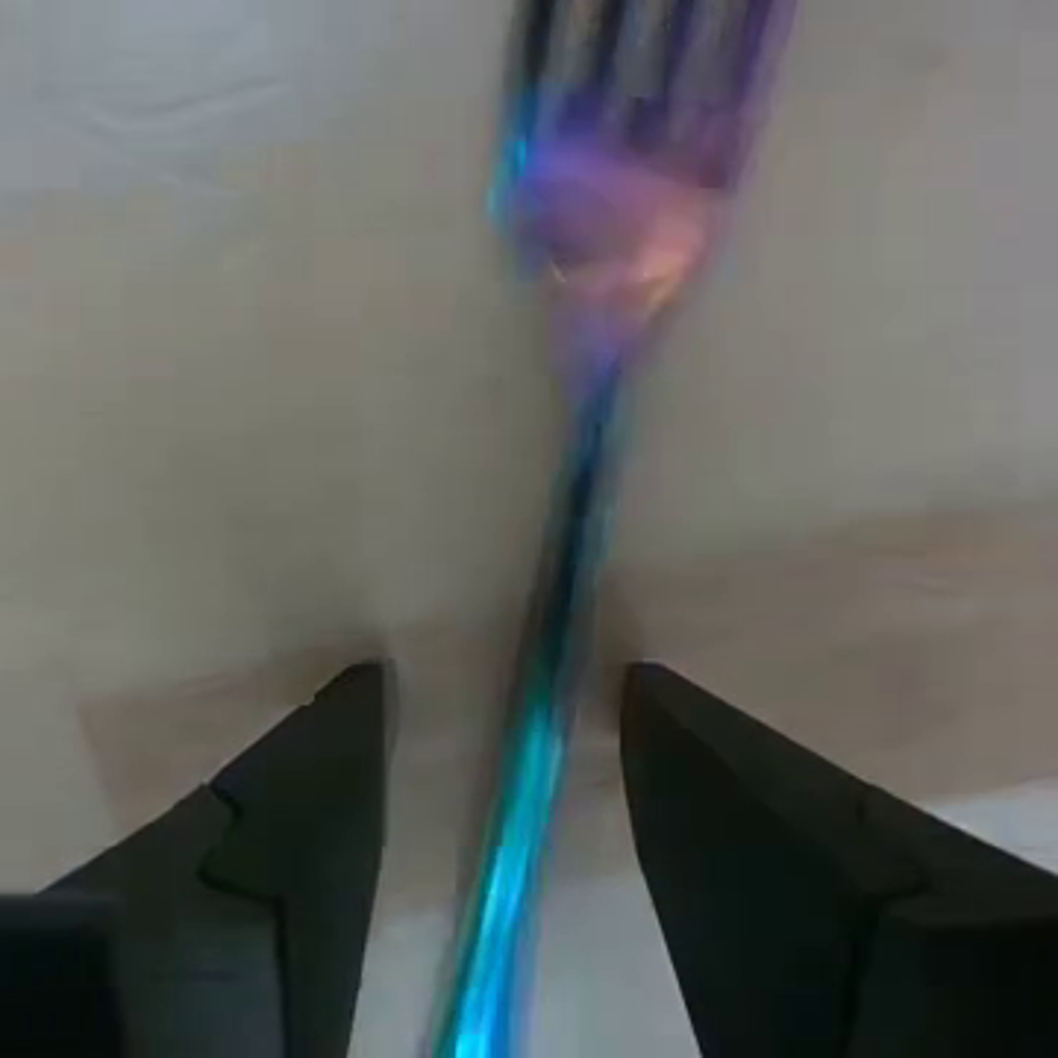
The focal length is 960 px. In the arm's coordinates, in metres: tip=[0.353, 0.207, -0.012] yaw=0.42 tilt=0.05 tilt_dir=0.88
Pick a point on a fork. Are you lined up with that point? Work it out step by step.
Fork: at (639, 72)
Going straight down, the gripper lands at: (505, 697)
Gap right in the picture ≈ 0.011 m
Gap up in the picture ≈ 0.065 m
Picture right, in the arm's axes = (cos(yaw), sin(yaw)) = (cos(0.42), sin(0.42)) = (0.913, 0.408)
Picture up, in the arm's axes = (-sin(yaw), cos(yaw)) = (-0.408, 0.913)
Move = gap right * picture right + gap up * picture up = 0.011 * (0.913, 0.408) + 0.065 * (-0.408, 0.913) = (-0.016, 0.064) m
New position = tip + move = (0.353, 0.207) + (-0.016, 0.064) = (0.337, 0.271) m
Distance to move = sqrt((-0.016)^2 + 0.064^2) = 0.066 m
Lined up (within 0.02 m)? 0.066 >= 0.02, so no
